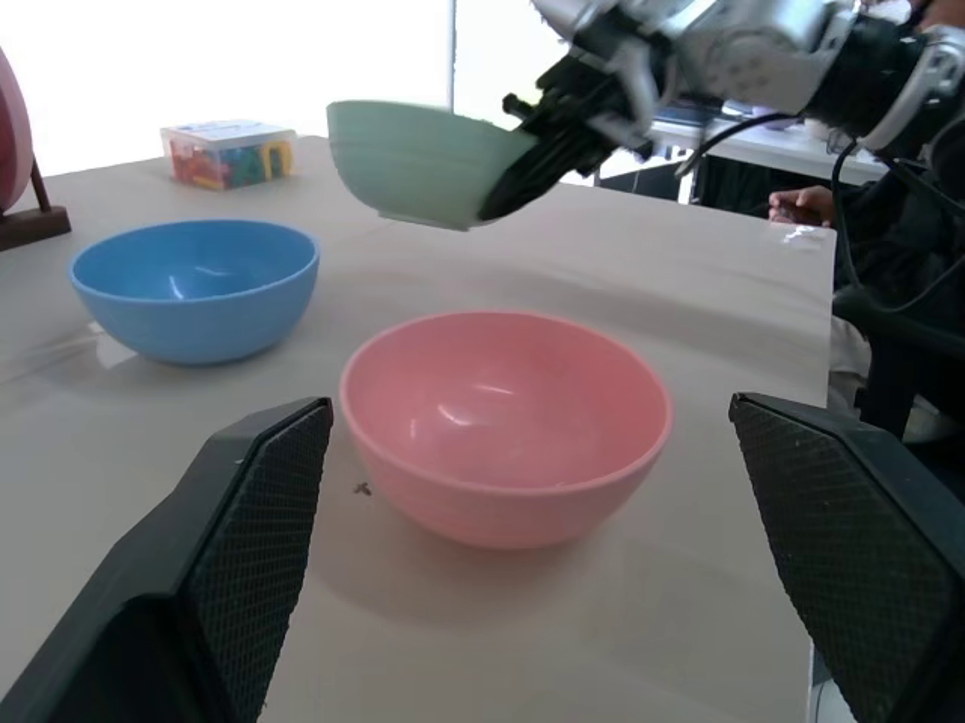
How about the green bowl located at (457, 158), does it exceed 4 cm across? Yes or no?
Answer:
yes
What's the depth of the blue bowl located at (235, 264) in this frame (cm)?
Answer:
41.5 cm
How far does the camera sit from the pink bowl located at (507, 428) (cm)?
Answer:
30.0 cm
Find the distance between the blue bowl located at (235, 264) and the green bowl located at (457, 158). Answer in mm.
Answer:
184 mm
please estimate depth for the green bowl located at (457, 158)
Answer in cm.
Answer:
33.5 cm
